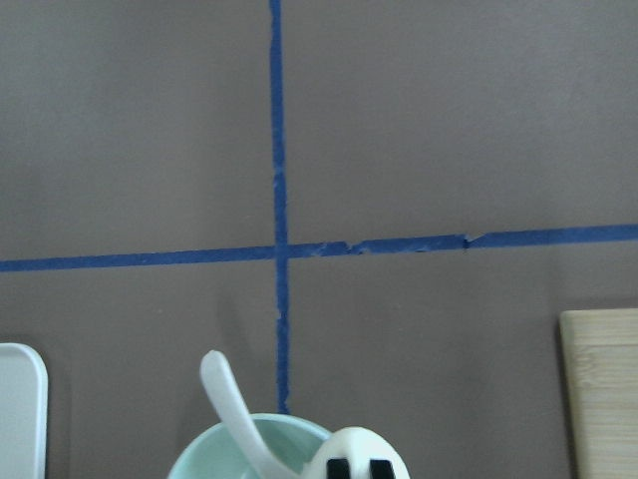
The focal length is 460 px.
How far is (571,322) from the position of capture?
262 mm

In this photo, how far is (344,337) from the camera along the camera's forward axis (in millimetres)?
312

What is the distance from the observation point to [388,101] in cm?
32.8

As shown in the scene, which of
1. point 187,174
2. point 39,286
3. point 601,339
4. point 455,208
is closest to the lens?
point 601,339

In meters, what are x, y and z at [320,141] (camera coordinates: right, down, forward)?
(0.000, -0.071, 0.337)

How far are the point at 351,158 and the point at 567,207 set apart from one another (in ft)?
0.471

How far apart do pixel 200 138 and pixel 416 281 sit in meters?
0.201

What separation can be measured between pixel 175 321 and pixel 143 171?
0.126 meters

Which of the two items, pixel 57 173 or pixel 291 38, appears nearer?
pixel 291 38

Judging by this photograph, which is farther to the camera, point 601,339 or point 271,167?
point 271,167

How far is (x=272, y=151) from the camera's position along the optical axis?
0.346 meters

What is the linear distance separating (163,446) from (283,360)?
0.112 meters

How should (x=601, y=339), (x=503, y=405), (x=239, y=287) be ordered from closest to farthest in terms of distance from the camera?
(x=601, y=339) < (x=503, y=405) < (x=239, y=287)

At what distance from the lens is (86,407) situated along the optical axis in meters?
0.358

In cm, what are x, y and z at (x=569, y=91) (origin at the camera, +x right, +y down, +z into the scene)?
(16.1, -9.5, 29.7)

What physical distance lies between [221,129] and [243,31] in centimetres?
8.2

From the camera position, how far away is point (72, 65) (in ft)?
1.353

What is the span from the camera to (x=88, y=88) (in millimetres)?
403

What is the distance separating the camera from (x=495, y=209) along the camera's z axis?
0.977 feet

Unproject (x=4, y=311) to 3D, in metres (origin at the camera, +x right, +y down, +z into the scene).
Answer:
(-0.270, 0.063, 0.393)

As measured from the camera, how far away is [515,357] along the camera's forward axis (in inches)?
11.08

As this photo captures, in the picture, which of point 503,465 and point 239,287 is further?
point 239,287

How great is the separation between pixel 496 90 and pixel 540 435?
0.219 m
